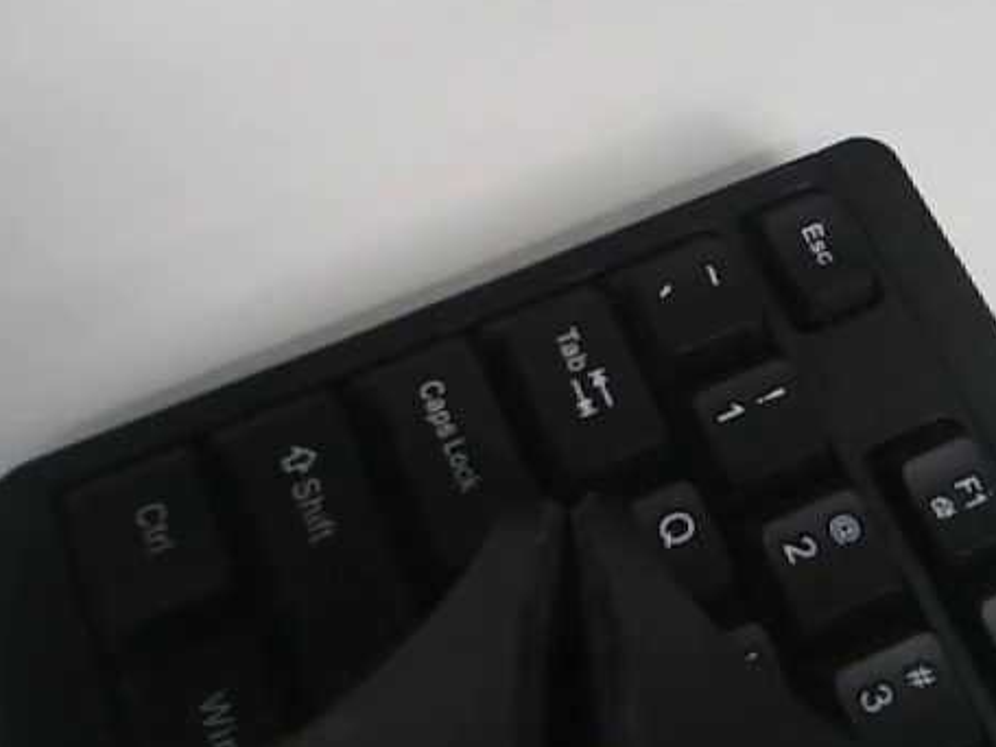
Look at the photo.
1. can u tell if the keyboard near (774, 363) is left or right of gripper
right
2. Is the keyboard still farther away than 0.5 in along the line the tool tip is pointing? Answer yes or no.
yes
